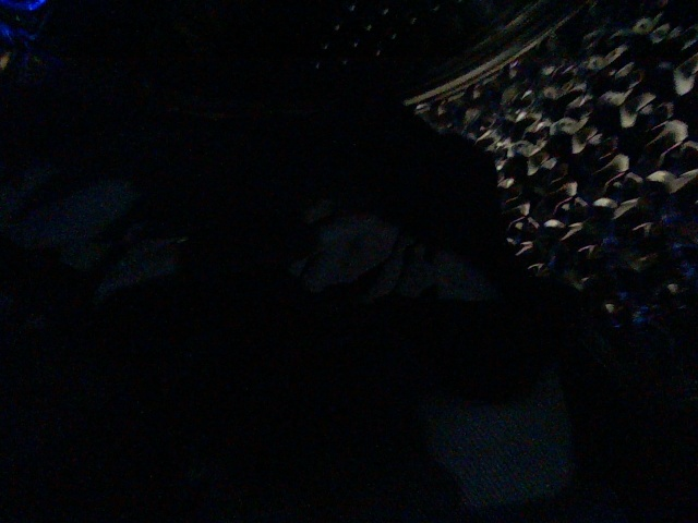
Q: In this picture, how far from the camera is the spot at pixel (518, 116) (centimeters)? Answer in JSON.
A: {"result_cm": 31}
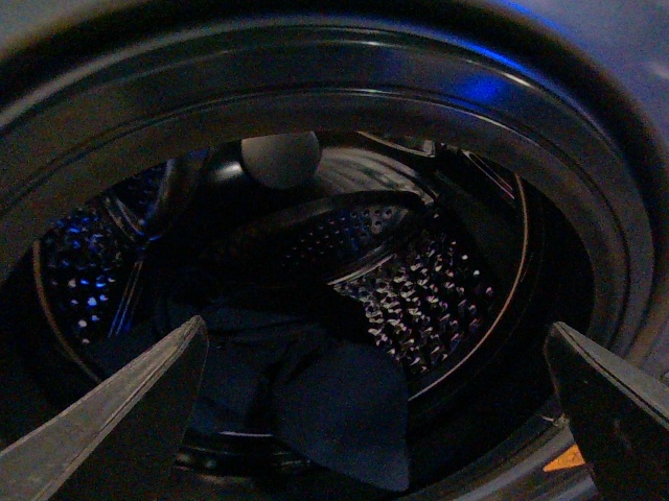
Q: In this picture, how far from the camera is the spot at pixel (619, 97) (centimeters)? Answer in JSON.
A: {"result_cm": 16}
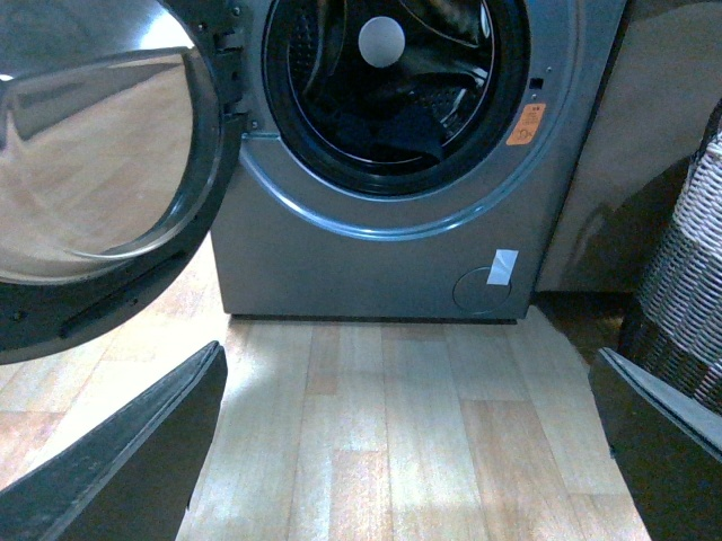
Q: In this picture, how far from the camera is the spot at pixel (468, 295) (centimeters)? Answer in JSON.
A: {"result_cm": 90}
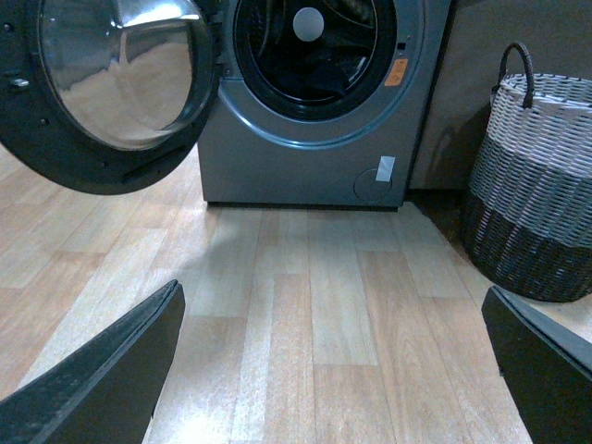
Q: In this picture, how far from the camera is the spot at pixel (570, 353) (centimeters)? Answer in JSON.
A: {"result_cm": 7}
